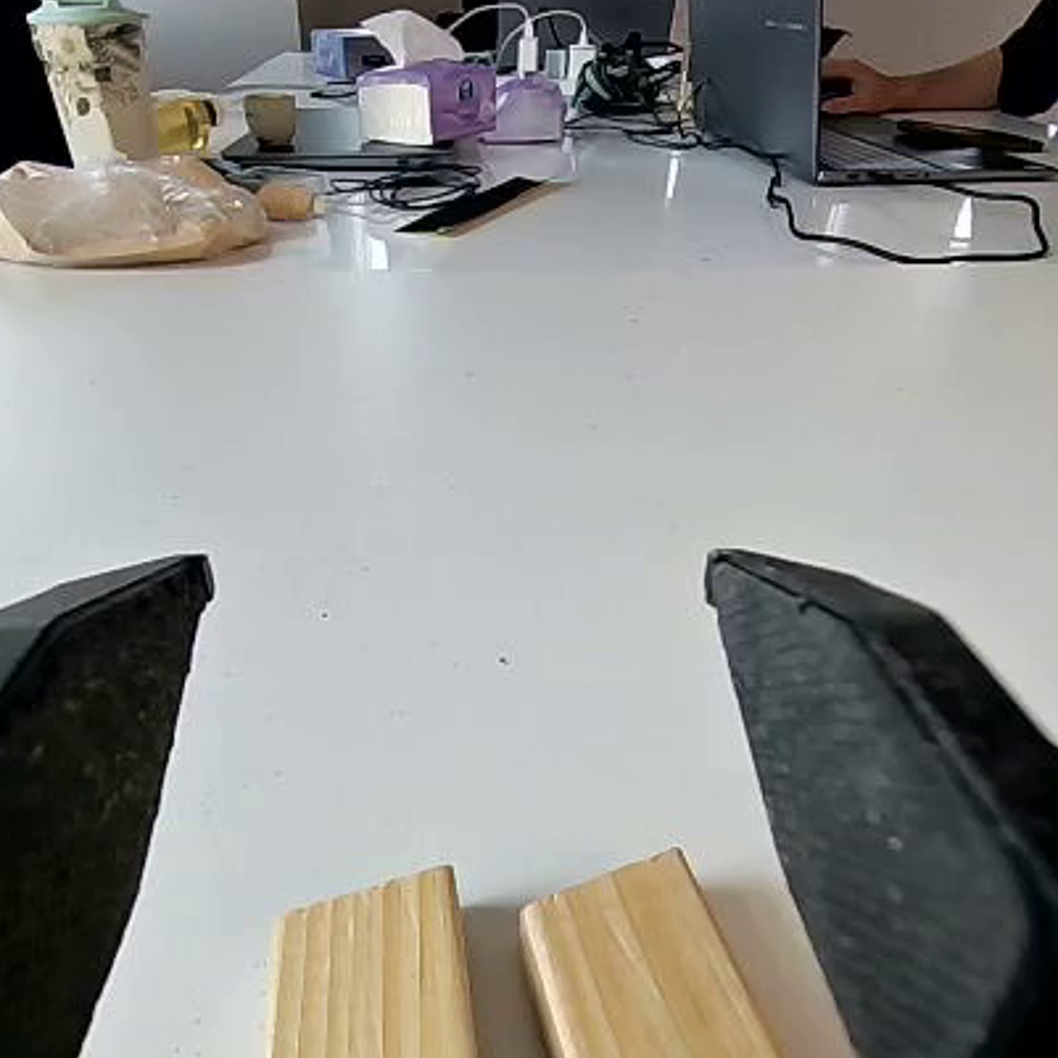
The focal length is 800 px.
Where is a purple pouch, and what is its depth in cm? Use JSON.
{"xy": [497, 101], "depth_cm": 87.0}
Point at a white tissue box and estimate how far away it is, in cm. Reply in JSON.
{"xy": [412, 106], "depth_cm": 75.9}
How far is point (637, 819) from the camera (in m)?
0.186
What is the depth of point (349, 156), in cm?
76.1
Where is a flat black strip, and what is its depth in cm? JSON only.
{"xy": [476, 201], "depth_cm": 66.1}
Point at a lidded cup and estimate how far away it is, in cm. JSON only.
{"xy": [93, 62], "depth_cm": 61.6}
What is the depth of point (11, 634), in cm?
6.8
